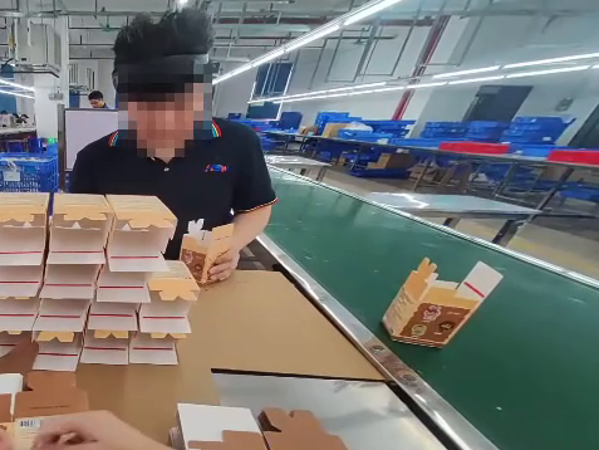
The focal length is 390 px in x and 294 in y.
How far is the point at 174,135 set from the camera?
2.862 ft

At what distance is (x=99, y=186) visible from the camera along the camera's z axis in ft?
2.987

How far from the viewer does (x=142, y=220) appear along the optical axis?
1.372ft

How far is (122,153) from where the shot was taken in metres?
0.928

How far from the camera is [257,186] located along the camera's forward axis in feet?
3.701

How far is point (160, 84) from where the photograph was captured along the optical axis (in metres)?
0.838

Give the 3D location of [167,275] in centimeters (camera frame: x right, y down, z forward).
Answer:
(-17.0, 8.7, 56.0)

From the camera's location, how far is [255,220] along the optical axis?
3.531 ft

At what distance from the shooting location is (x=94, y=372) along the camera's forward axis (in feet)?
1.465

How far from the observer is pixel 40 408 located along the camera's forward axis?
0.931ft

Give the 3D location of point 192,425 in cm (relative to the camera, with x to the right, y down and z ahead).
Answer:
(-7.6, 23.3, 32.2)
